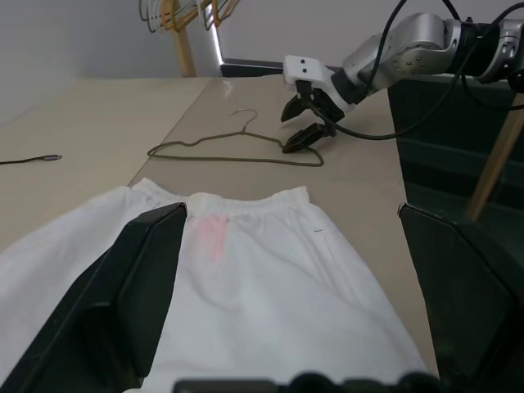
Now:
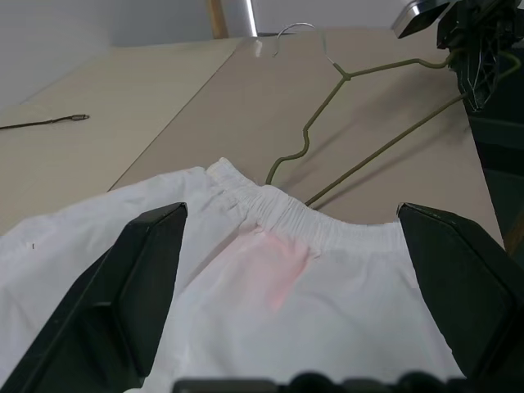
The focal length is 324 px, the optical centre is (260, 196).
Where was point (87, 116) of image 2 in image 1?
[59, 156]
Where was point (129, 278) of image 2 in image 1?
on the gripper
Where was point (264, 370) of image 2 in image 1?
out of view
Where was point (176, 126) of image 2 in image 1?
[150, 171]
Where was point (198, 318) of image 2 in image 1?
[178, 367]
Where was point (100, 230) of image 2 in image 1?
hidden
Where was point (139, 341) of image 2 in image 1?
on the gripper
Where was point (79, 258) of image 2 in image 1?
hidden
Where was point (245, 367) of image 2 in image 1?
out of view
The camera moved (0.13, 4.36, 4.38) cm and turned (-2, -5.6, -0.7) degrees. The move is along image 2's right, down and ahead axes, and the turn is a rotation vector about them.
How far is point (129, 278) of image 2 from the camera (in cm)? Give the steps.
Match in image 1: it moves with the camera, so can't triangulate
Estimated depth ≈ 6.5 cm
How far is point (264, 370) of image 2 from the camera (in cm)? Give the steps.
Match in image 1: out of view, so can't triangulate
Estimated depth ≈ 18.9 cm
